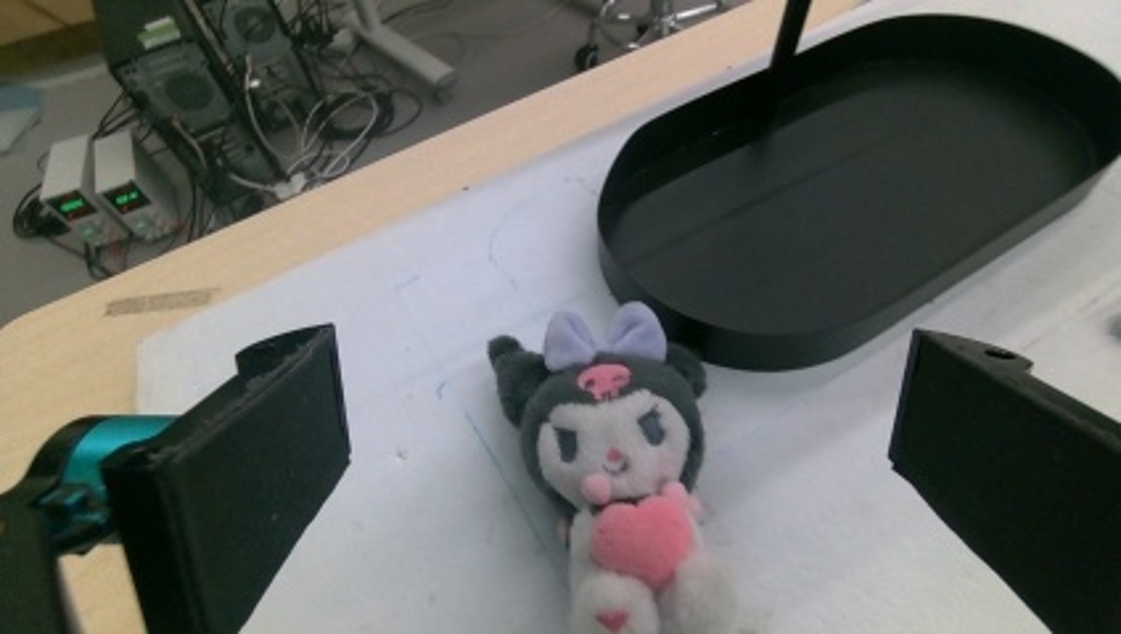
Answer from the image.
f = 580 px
How wide is the pink heart at [643, 532] from the gripper's point of view (cm)? Roughly is fine. Leave out the unit. 3
When you look at this picture and think about how far things are from the camera, which would you say is nearer, the pink heart at [643, 532] or the small plush doll at [596, 397]? pink heart
Guess how far the black oval tray at [810, 196] is from the lens. Use cm. Roughly is fine. Leave out the unit. 31
What's the straight distance from the small plush doll at [596, 397] over to the pink heart at [643, 532] (cm)? Roughly is fine. Leave out the unit. 5
